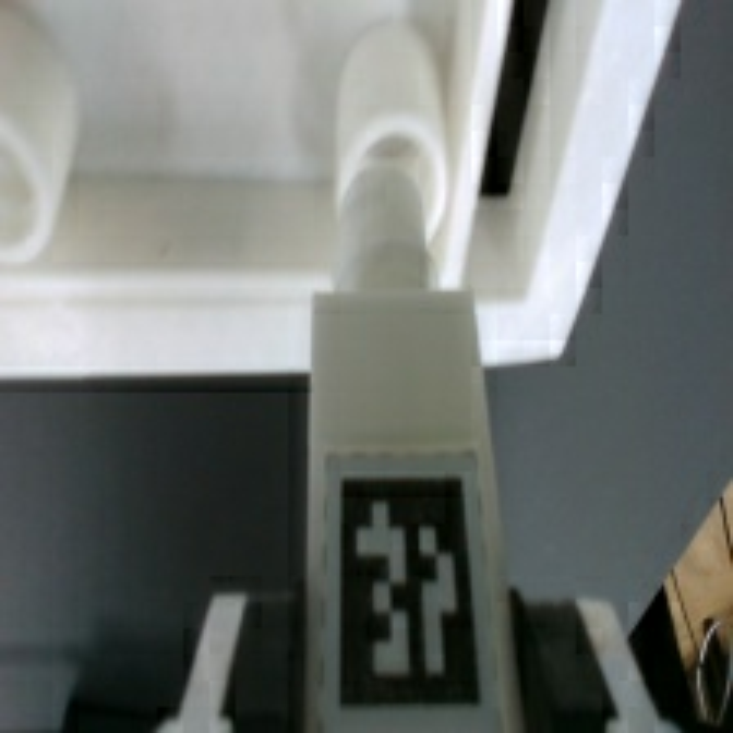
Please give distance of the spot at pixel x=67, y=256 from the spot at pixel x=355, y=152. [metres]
~0.095 m
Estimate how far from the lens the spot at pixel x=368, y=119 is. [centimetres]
~14.4 cm
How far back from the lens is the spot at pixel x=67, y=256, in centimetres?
~16.5 cm
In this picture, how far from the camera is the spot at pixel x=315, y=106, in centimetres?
~16.9 cm
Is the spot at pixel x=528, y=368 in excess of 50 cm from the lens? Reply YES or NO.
NO
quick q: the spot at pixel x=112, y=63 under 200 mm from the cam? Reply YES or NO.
YES
